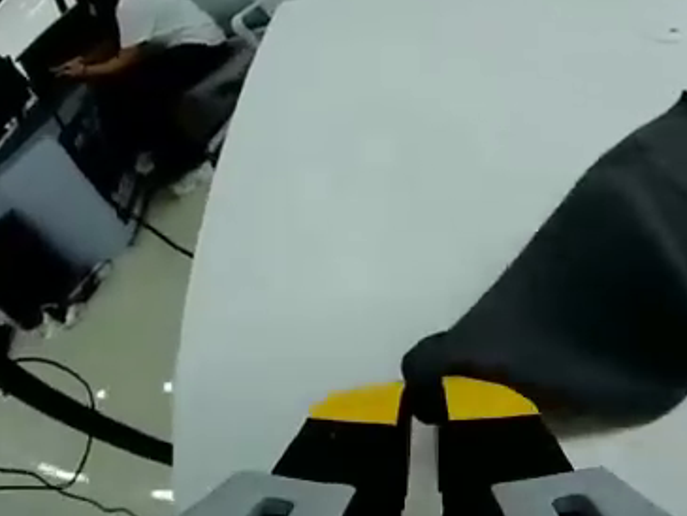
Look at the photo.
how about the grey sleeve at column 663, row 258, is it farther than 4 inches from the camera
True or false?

True

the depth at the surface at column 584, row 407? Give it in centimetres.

13 centimetres

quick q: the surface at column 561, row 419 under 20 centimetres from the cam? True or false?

True

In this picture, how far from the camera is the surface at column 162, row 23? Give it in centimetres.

133 centimetres

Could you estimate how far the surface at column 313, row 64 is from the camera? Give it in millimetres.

431 millimetres

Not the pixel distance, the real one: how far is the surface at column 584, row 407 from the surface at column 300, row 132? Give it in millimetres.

300 millimetres

